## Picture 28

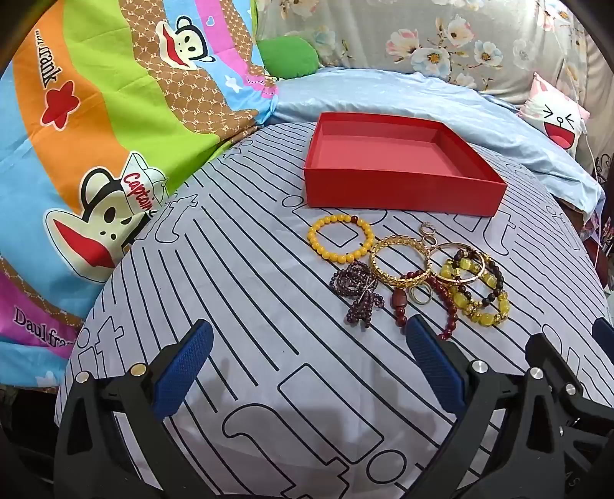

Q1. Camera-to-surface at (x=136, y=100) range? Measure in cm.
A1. ~26.9 centimetres.

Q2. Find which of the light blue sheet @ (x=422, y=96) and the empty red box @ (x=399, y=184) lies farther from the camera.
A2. The light blue sheet.

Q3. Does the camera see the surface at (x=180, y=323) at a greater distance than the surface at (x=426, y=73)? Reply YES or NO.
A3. NO.

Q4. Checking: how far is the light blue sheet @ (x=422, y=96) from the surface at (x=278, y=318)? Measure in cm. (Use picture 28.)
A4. ~81.0 centimetres.

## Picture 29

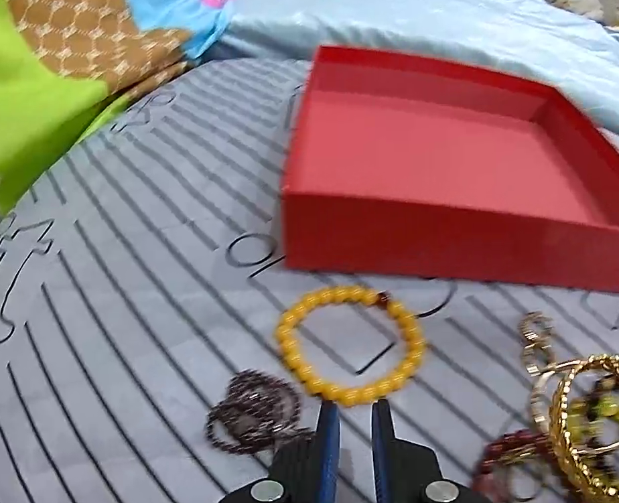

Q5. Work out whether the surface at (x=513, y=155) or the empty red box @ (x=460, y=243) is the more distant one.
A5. The surface at (x=513, y=155).

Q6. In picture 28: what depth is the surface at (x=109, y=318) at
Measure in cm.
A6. ~17.3 centimetres.

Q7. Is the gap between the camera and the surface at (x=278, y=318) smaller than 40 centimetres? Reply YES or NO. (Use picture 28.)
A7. YES.

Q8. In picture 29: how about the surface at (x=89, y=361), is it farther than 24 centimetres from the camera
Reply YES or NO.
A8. NO.

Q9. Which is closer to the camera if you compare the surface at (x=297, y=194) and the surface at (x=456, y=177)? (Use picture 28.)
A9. The surface at (x=456, y=177).

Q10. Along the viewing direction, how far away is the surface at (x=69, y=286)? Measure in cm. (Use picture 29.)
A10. ~20.1 centimetres.

